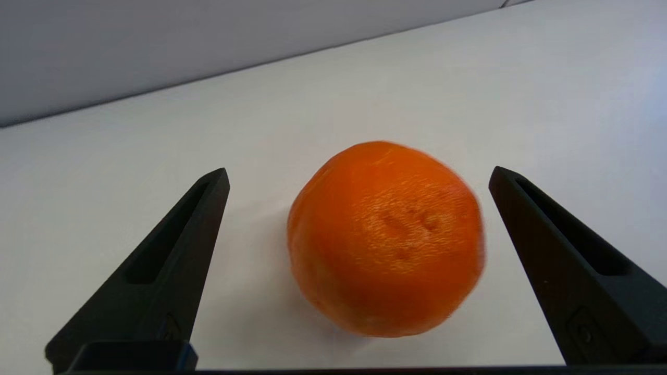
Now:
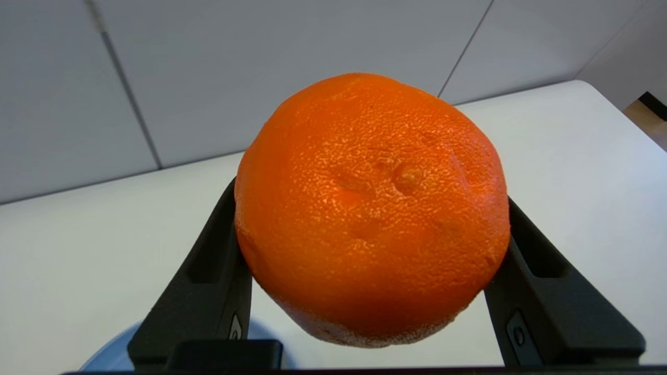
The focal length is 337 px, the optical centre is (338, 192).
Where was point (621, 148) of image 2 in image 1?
out of view
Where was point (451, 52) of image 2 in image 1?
out of view
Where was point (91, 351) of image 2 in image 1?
out of view
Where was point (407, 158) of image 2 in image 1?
moved
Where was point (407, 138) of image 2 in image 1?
moved
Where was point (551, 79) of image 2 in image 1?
out of view
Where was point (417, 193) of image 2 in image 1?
moved
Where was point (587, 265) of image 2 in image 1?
out of view
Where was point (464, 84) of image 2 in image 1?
out of view
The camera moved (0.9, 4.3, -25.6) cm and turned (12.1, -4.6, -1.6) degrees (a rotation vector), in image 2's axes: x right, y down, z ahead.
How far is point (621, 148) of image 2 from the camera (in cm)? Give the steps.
Same point in image 1: out of view, so can't triangulate
Depth ~ 59.9 cm
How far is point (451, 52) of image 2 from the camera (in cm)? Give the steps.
Same point in image 1: out of view, so can't triangulate
Depth ~ 44.1 cm
